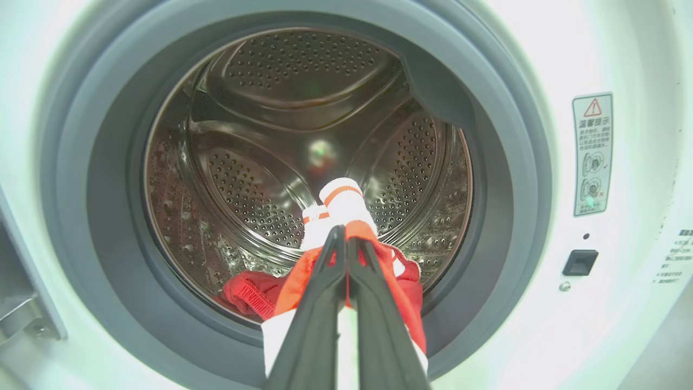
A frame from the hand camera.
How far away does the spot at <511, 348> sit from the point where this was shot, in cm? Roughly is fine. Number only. 22
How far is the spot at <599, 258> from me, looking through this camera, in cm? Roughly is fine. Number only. 18
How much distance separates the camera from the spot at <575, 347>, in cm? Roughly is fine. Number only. 21
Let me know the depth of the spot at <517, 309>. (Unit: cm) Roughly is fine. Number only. 21
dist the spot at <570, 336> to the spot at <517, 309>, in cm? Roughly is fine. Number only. 5
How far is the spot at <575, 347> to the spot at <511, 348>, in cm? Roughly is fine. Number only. 5
